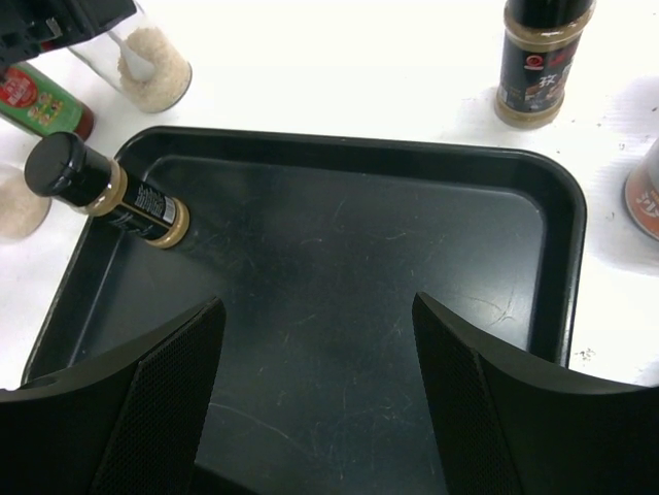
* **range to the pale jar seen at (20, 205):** 35 centimeters
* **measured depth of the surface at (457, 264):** 24 centimeters
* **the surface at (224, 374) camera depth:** 27 centimeters
